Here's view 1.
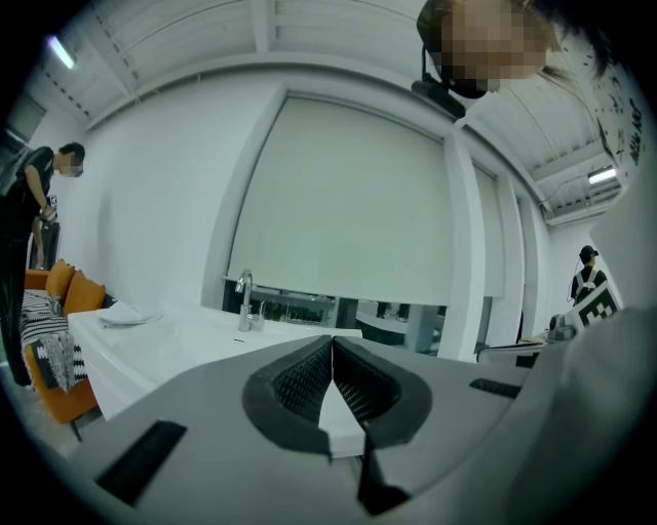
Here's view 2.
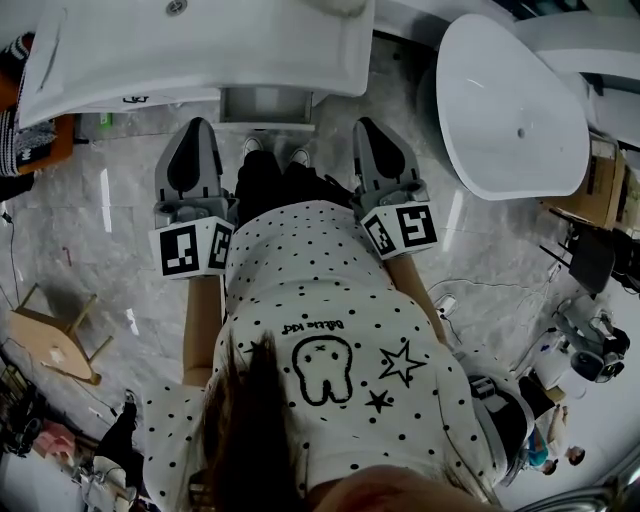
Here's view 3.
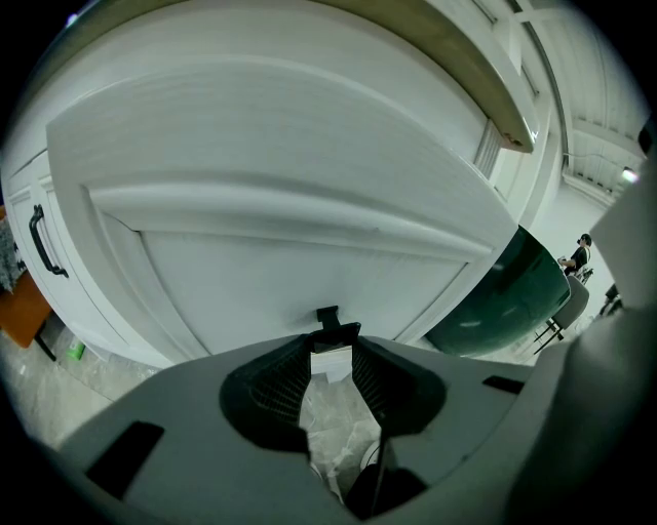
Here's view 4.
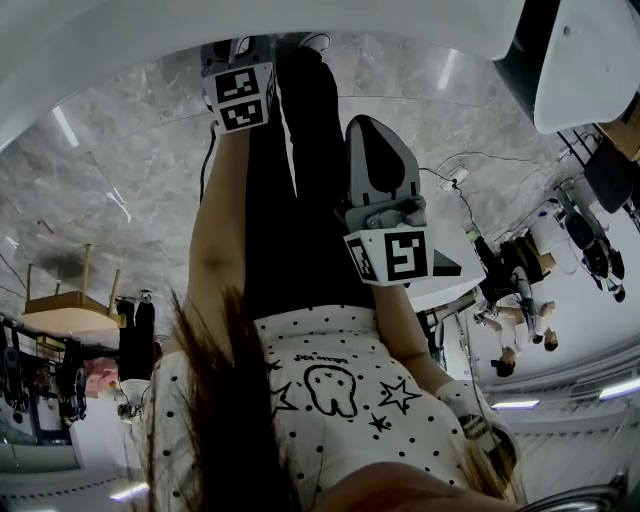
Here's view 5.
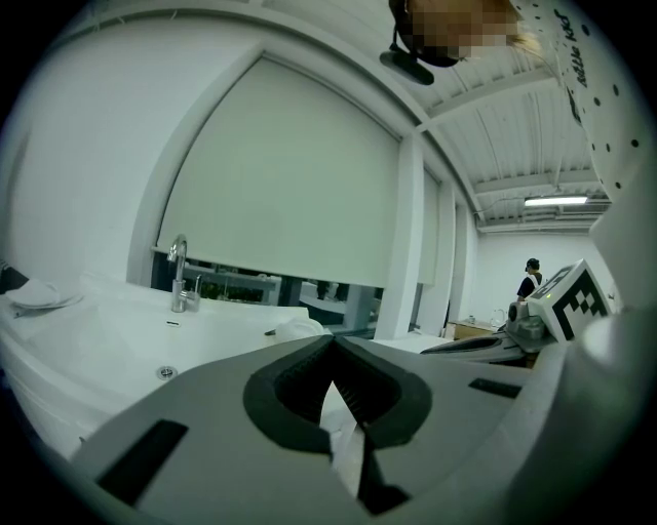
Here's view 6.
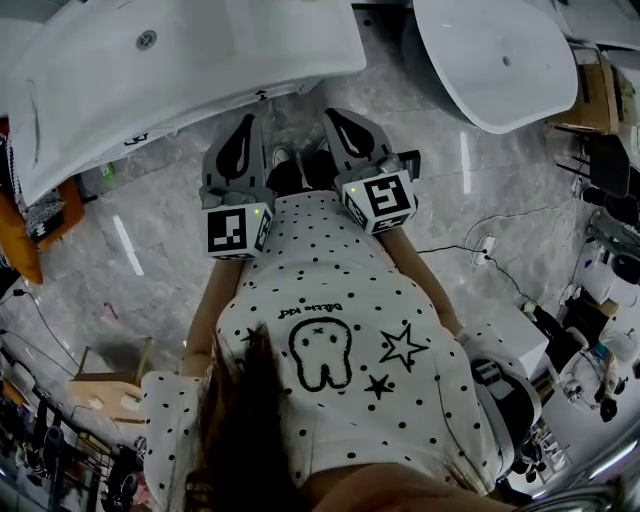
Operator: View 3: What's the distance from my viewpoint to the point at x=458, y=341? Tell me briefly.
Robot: I'd estimate 565 millimetres.
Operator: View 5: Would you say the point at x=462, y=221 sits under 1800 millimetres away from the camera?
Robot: no
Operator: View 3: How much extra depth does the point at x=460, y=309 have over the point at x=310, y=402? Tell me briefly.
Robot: by 157 millimetres
